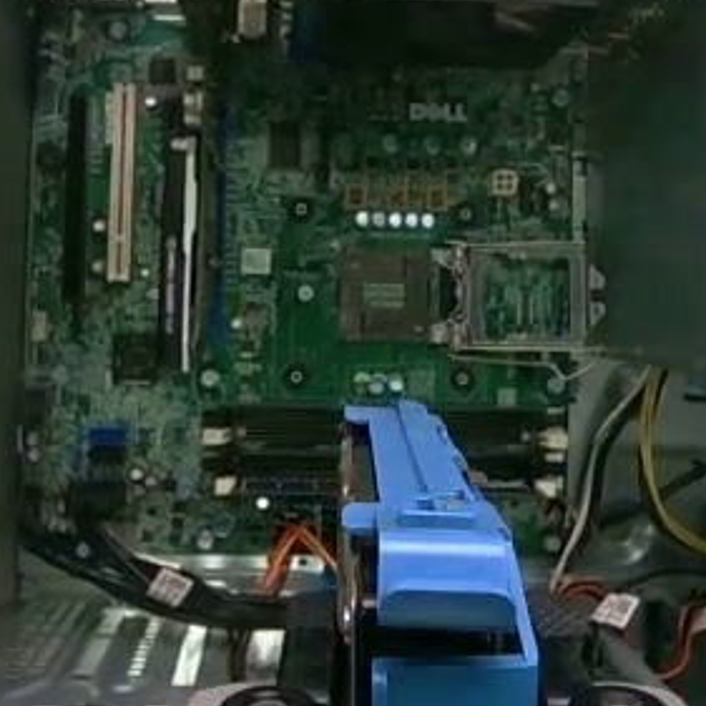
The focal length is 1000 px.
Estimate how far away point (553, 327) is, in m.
0.455
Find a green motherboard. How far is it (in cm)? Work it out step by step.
Position in the image: (280, 242)
Edges: (31, 278), (583, 294)
Size in pixels = √((583 − 31)² + (294 − 278)²) = 552 px
Physical size ≈ 24.5 cm
Distance = focal length × physical size / size in pixels = 1000 × 24.5 / 552 = 44.4 cm
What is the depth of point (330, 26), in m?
0.354
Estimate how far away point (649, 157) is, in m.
0.387
